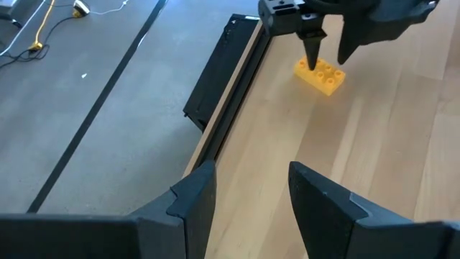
Prompt: How big a vertical shift, in the gripper's frame, aims the gripper at the yellow block?
Response: 1.5 cm up.

Prompt: Is the yellow block leftward or rightward of the gripper?
[A] right [B] left
Response: A

Prompt: how far forward along the tool axis is the yellow block relative to the finger tips
[A] 15.3 cm [B] 24.1 cm
Response: B

